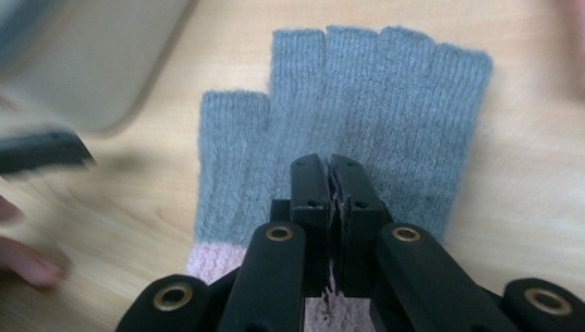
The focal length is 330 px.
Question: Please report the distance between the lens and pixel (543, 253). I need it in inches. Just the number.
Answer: 4.4

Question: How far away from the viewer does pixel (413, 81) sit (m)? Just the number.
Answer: 0.117

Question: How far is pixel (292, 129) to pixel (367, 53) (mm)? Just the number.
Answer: 44

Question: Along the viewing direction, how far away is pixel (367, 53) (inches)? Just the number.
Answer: 5.0

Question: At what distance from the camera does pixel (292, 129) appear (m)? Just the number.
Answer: 0.117

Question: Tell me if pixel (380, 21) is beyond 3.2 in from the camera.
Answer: yes

